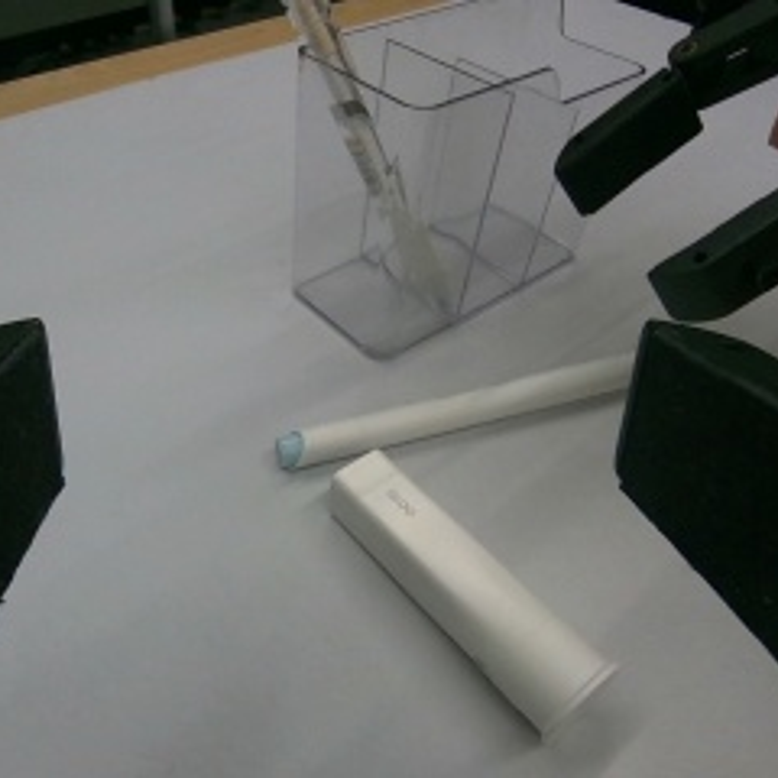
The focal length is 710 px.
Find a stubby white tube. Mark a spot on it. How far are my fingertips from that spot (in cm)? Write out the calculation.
Where the fingertips would meet: at (351, 401), depth ≈ 11.2 cm
Stubby white tube: at (530, 653), depth ≈ 17.4 cm
Forward = object depth − fingertip depth = 17.4 − 11.2 = 6.2 cm
Right of the fingertips ≈ 5.0 cm
Down from the fingertips ≈ 6.3 cm
Total distance = √(forward² + right² + down²) = √(6.2² + 5.0² + 6.3²) = 10.2 cm
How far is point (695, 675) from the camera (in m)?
0.192
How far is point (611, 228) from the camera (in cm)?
34.8
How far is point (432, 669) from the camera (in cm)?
19.3
